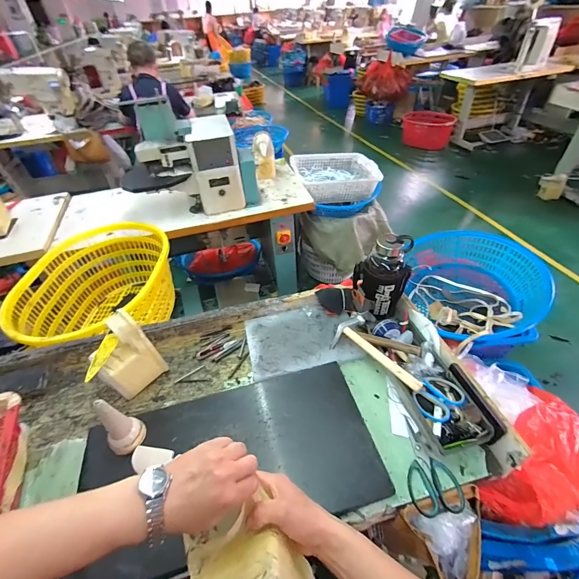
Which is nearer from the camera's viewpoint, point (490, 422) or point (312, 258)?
point (490, 422)

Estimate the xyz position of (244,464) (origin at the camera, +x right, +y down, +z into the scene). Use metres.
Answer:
(-0.048, 0.184, 0.329)

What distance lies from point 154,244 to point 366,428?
1.20 metres

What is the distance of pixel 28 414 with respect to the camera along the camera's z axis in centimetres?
78.5

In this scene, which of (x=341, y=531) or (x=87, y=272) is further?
(x=87, y=272)

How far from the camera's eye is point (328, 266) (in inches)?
77.89

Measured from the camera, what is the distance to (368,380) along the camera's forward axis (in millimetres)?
782

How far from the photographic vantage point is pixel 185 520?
292 millimetres

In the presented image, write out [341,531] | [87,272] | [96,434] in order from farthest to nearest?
[87,272] → [96,434] → [341,531]

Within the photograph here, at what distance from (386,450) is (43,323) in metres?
1.22

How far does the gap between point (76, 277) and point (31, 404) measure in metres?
0.63

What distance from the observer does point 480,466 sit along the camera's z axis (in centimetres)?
62.6

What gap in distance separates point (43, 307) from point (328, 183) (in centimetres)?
136.0

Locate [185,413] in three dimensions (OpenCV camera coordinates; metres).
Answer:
(-0.240, 0.285, 0.719)

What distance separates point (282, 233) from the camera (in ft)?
5.15

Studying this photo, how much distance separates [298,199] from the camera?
149.9 centimetres

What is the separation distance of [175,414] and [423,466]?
1.772ft

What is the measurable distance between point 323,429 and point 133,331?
0.49 meters

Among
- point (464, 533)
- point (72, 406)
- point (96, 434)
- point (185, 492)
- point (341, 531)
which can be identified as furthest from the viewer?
point (72, 406)

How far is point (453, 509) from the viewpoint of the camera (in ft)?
1.90

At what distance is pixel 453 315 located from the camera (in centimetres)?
114.6

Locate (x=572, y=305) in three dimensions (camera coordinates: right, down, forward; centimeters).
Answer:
(162.7, 9.1, 179.9)

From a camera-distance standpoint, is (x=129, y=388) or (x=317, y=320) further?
(x=317, y=320)
